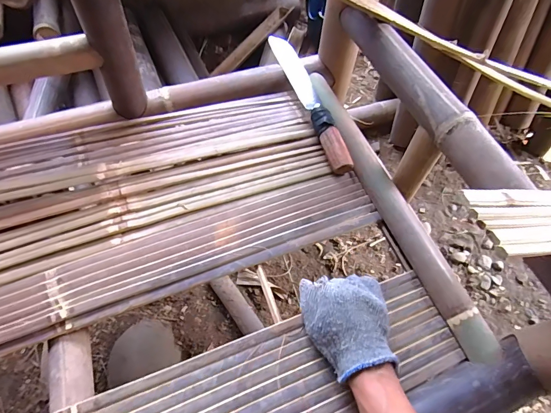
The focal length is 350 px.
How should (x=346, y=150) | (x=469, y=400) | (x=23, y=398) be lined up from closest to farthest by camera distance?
1. (x=469, y=400)
2. (x=346, y=150)
3. (x=23, y=398)

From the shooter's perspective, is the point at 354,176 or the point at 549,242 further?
the point at 354,176

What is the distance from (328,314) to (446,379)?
169 mm

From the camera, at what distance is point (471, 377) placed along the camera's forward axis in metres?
0.432

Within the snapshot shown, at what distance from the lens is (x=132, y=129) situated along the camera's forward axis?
61.7cm

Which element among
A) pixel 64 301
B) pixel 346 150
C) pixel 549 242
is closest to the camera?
pixel 549 242

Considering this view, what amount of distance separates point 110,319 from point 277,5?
1.091 m

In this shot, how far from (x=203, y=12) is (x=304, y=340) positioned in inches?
43.91

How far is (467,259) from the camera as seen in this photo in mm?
853

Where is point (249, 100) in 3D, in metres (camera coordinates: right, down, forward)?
(-0.050, -0.205, 0.687)

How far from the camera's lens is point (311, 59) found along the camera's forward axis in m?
0.727

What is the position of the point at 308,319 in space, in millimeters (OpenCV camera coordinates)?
(41, 141, 445)

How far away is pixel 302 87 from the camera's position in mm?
685

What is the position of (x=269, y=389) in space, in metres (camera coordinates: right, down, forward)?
(-0.007, 0.217, 0.420)

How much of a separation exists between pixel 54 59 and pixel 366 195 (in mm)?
519

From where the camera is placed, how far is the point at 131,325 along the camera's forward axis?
76.0cm

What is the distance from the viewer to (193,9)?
1153 mm

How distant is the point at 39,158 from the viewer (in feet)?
1.878

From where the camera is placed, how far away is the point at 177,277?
47.7cm

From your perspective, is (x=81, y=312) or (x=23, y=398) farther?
(x=23, y=398)

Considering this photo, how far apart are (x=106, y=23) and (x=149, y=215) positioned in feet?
0.919

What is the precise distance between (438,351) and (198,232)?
0.361 m
